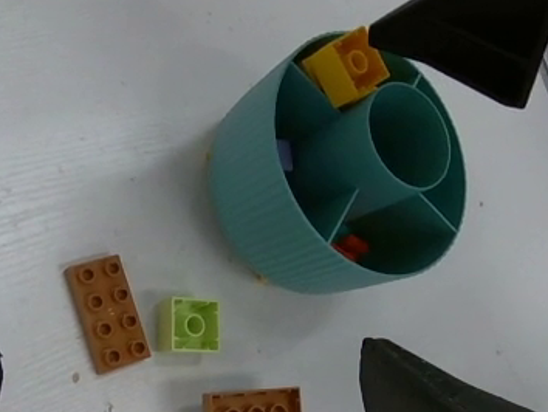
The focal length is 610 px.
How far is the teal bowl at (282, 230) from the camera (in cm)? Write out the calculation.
True size ≈ 14.1 cm
Opposite edges: (304, 45), (364, 285)
Size in the image = √((364 - 304)² + (285 - 45)²) = 247 px
Depth = focal length × true size / size in the image = 610 × 14.1 / 247 = 34.8 cm
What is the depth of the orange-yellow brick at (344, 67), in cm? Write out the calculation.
True size ≈ 3.3 cm
Opposite edges: (331, 42), (361, 98)
Size in the image = √((361 - 331)² + (98 - 42)²) = 64 px
Depth = focal length × true size / size in the image = 610 × 3.3 / 64 = 31.5 cm
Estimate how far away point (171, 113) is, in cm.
40.1
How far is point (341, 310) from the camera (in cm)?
44.0
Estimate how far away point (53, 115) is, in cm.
36.2
